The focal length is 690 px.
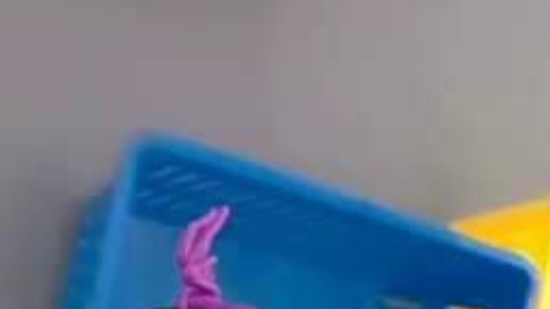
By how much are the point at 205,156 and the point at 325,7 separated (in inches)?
4.83

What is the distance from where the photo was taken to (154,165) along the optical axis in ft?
0.566

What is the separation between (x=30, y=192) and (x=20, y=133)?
18 millimetres

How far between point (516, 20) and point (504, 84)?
0.030m

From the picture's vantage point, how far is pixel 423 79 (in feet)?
0.992

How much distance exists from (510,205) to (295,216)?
6.12 inches

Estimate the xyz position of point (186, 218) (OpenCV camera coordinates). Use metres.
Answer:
(-0.028, 0.020, 0.215)

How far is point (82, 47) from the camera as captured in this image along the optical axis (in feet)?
0.698

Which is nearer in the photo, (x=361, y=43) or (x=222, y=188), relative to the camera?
(x=222, y=188)

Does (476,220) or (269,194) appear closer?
(269,194)

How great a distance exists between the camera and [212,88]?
0.241 m

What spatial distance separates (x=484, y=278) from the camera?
0.244 m

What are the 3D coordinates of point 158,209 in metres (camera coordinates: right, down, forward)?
(-0.035, 0.017, 0.209)

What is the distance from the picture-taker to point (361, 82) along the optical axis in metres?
0.282

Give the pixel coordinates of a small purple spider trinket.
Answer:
(199, 282)

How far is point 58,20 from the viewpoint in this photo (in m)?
0.209

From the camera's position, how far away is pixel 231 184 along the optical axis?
184mm
